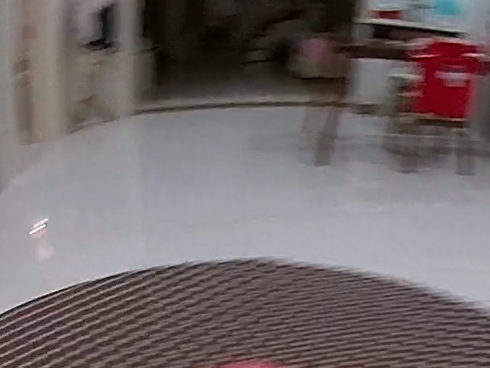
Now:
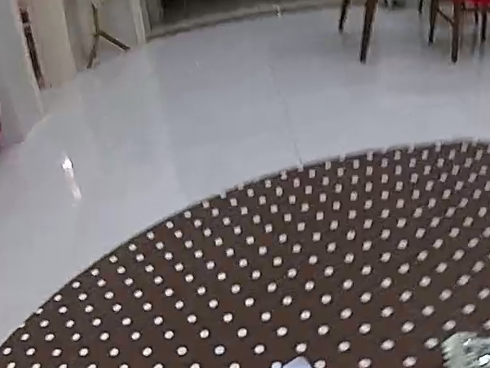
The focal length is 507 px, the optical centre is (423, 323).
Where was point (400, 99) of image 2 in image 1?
[351, 203]
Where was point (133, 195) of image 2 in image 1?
[93, 263]
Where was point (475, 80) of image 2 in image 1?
[429, 190]
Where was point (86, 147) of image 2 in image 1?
[61, 208]
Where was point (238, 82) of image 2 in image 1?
[206, 170]
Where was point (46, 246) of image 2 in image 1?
[10, 295]
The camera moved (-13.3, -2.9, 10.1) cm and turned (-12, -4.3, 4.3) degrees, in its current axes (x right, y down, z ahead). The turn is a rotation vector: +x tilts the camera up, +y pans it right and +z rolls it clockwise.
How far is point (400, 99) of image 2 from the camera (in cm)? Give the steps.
Same point in image 1: (351, 203)
Lens distortion: too large to triangulate
Depth by eye ≈ 216.9 cm
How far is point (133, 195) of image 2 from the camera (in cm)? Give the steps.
Same point in image 1: (93, 263)
Lens distortion: too large to triangulate
Depth by eye ≈ 158.9 cm
